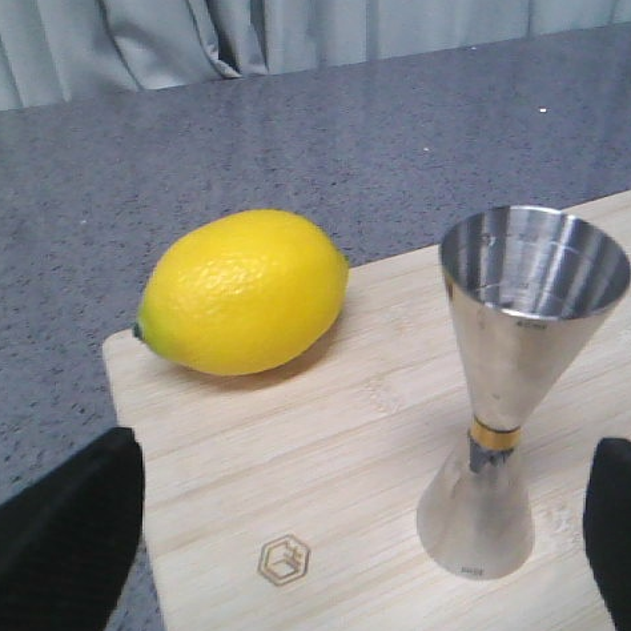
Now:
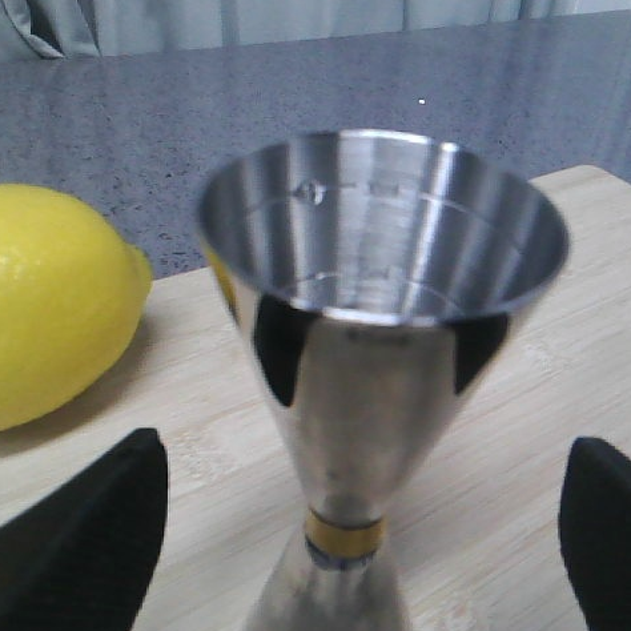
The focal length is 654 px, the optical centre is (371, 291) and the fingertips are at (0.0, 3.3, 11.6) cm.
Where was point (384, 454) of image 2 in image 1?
[523, 389]
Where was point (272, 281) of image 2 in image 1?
[467, 287]
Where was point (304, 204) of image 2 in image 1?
[486, 245]
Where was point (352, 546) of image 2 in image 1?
[499, 443]
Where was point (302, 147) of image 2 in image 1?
[491, 215]
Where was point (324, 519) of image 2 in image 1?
[484, 425]
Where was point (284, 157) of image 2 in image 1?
[480, 220]
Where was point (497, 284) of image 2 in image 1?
[594, 297]
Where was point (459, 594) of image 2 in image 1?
[563, 497]
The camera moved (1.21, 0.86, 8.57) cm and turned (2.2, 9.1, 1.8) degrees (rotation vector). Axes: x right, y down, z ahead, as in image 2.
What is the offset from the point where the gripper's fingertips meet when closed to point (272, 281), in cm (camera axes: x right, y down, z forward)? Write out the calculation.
In image 1: (467, 287)
Lens distortion: small
Without the rotation = (467, 287) rotated by (-2.2, -9.1, -1.8) degrees = (363, 311)
Parallax in x = 363 - 272 = 91 px
Pixels from centre = 363 - 371 = -8 px
Depth = (focal length × move right - pixels from centre × move ahead) / parallax = (654 × 1.21 - (-8) × 8.57) / 91 = (791.34 - (-68.56)) / 91 = 859.9 / 91 = 9.4 cm
Right of the camera = (x - centre x) × depth / focal length = (272 - 371) × 9.4 / 654 = -1.4 cm
Down from the camera = (y - centre y) × depth / focal length = (281 - 291) × 9.4 / 654 = -0.1 cm
Offset = (right, down, depth) - fingertips = (-1.4, -0.1, 9.4) - (0.0, 3.3, 11.6) = (-1.4, -3.4, -2.2) cm
Between the fingers? no
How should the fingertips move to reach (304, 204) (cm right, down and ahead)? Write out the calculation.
In image 1: (486, 245)
Lens distortion: small
Without the rotation = (486, 245) rotated by (-2.2, -9.1, -1.8) degrees = (380, 269)
Parallax in x = 380 - 304 = 76 px
Pixels from centre = 380 - 371 = 9 px
Depth = (focal length × move right - pixels from centre × move ahead) / parallax = (654 × 1.21 - 9 × 8.57) / 76 = (791.34 - 77.13) / 76 = 714.21 / 76 = 9.4 cm
Right of the camera = (x - centre x) × depth / focal length = (304 - 371) × 9.4 / 654 = -1.0 cm
Down from the camera = (y - centre y) × depth / focal length = (204 - 291) × 9.4 / 654 = -1.3 cm
Offset = (right, down, depth) - fingertips = (-1.0, -1.3, 9.4) - (0.0, 3.3, 11.6) = (-1.0, -4.6, -2.2) cm
Between the fingers? no
